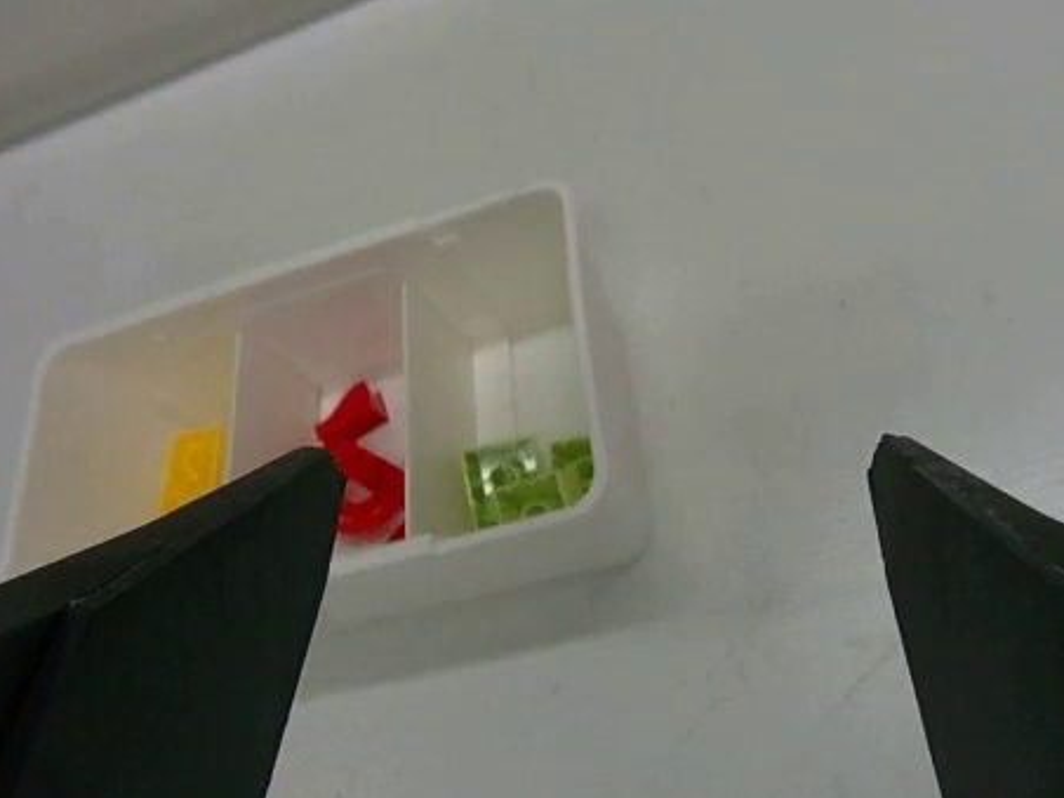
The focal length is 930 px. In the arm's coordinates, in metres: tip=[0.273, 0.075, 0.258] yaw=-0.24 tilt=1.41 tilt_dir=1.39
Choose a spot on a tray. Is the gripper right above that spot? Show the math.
Tray: at (584, 361)
Spot straight below the gripper: (838, 701)
Gap right in the image ≈ -0.066 m
Gap up in the image ≈ 0.108 m
Image right, in the arm's axes = (cos(yaw), sin(yaw)) = (cos(-0.24), sin(-0.24)) = (0.971, -0.238)
Image up, in the arm's axes = (-sin(yaw), cos(yaw)) = (0.238, 0.971)
Move = gap right × image right + gap up × image up = -0.066 × (0.971, -0.238) + 0.108 × (0.238, 0.971) = (-0.038, 0.121) m
New position = tip + move = (0.273, 0.075) + (-0.038, 0.121) = (0.235, 0.196) m
Length of the move = √((-0.038)² + 0.121²) = 0.127 m
Lined up (within 0.02 m)? 0.127 ≥ 0.02, so no
